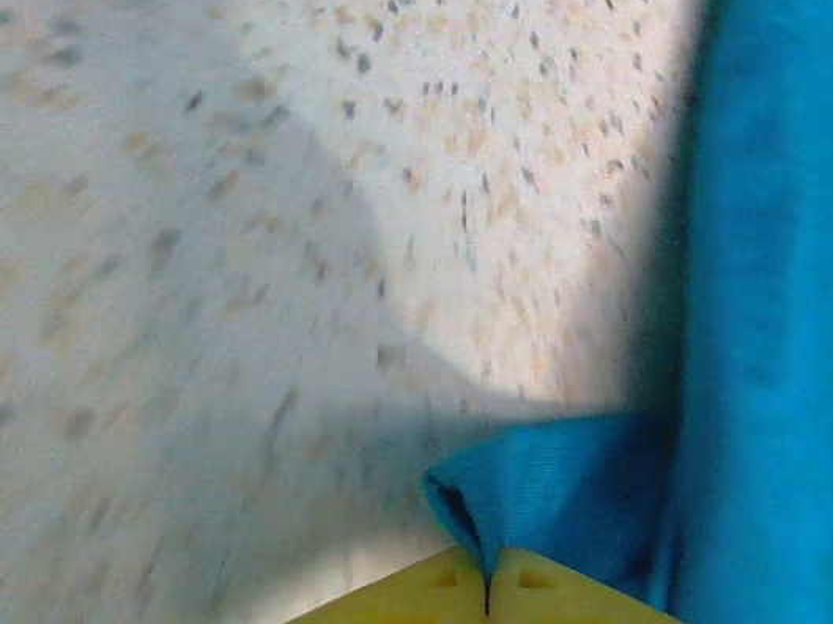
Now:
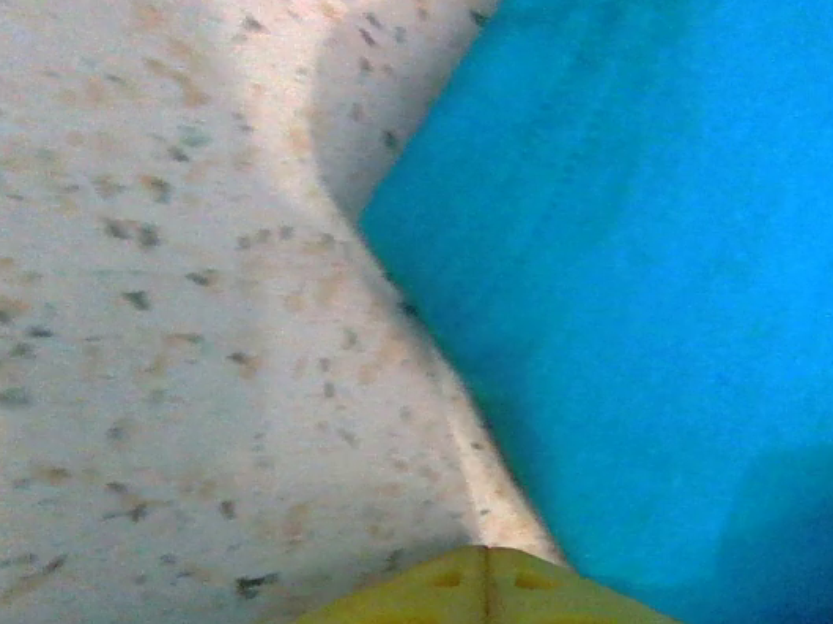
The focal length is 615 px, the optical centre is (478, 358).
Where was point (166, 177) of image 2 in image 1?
[382, 21]
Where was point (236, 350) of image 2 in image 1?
[407, 168]
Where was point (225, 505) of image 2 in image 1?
[380, 285]
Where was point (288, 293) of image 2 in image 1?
[448, 136]
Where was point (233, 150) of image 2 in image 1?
[429, 15]
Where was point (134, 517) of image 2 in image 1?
[317, 275]
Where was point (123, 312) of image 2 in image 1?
[337, 115]
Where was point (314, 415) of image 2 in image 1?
[450, 235]
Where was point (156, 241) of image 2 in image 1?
[368, 68]
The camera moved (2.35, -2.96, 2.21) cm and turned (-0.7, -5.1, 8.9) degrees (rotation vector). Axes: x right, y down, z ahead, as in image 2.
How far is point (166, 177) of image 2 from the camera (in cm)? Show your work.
Match in image 1: (382, 21)
Lens distortion: small
Corrected for the turn = (382, 21) rotated by (0.7, 5.1, -8.9) degrees = (386, 30)
Disparity in x = 386 - 166 = 220 px
Pixels from centre = 386 - 478 = -92 px
Depth = (focal length · move right - pixels from centre · move ahead) / disparity = (615 · 2.35 - (-92) · 2.21) / 220 = (1445.25 - (-203.32)) / 220 = 1648.57 / 220 = 7.5 cm
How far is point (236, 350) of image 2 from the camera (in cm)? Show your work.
Match in image 1: (407, 168)
Lens distortion: small
Corrected for the turn = (407, 168) rotated by (0.7, 5.1, -8.9) degrees = (433, 170)
Disparity in x = 433 - 236 = 197 px
Pixels from centre = 433 - 478 = -45 px
Depth = (focal length · move right - pixels from centre · move ahead) / disparity = (615 · 2.35 - (-45) · 2.21) / 197 = (1445.25 - (-99.45)) / 197 = 1544.7 / 197 = 7.8 cm
